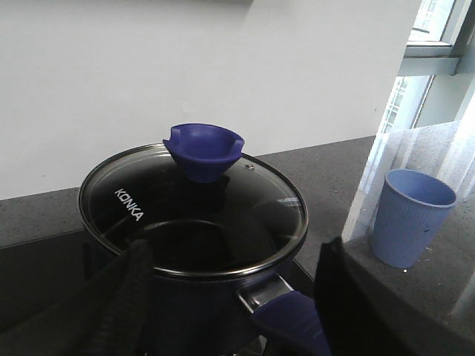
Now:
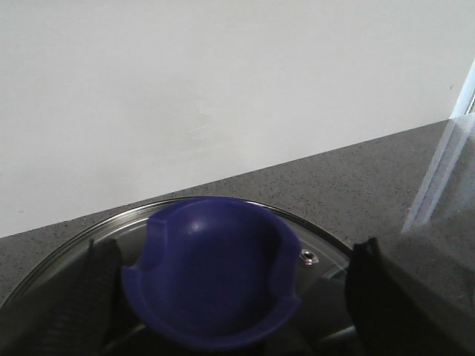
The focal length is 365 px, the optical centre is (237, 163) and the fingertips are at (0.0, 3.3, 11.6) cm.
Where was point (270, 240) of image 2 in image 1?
[229, 140]
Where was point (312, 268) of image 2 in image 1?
[251, 171]
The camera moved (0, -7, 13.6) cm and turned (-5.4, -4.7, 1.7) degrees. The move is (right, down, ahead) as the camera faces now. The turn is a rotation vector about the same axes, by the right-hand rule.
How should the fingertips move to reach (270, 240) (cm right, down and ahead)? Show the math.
Same point in image 1: (229, 140)
Lens distortion: small
With the camera's turn undone = (229, 140) rotated by (5.4, 4.7, -1.7) degrees = (258, 105)
Disparity in y = 105 - 240 = -135 px
Pixels from centre = 105 - 163 = -58 px
Depth = (focal length × move down - pixels from centre × move ahead) / disparity = (365 × (-7) - (-58) × 13.6) / (-135) = (-2555 - (-788.8)) / (-135) = -1766.2 / (-135) = 13.1 cm
Right of the camera = (x - centre x) × depth / focal length = (270 - 237) × 13.1 / 365 = 1.2 cm
Down from the camera = (y - centre y) × depth / focal length = (240 - 163) × 13.1 / 365 = 2.8 cm
From the fingertips = (right, down, depth) - fingertips = (1.2, 2.8, 13.1) - (0.0, 3.3, 11.6) = (1.2, -0.5, 1.5) cm
Is that point where the fingertips would close? no
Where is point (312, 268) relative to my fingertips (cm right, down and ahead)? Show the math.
Same point in image 1: (251, 171)
Lens distortion: small
With the camera's turn undone = (251, 171) rotated by (5.4, 4.7, -1.7) degrees = (281, 136)
Disparity in y = 136 - 268 = -132 px
Pixels from centre = 136 - 163 = -27 px
Depth = (focal length × move down - pixels from centre × move ahead) / disparity = (365 × (-7) - (-27) × 13.6) / (-132) = (-2555 - (-367.2)) / (-132) = -2187.8 / (-132) = 16.6 cm
Right of the camera = (x - centre x) × depth / focal length = (312 - 237) × 16.6 / 365 = 3.4 cm
Down from the camera = (y - centre y) × depth / focal length = (268 - 163) × 16.6 / 365 = 4.8 cm
From the fingertips = (right, down, depth) - fingertips = (3.4, 4.8, 16.6) - (0.0, 3.3, 11.6) = (3.4, 1.5, 5.0) cm
Is that point where the fingertips would close? no
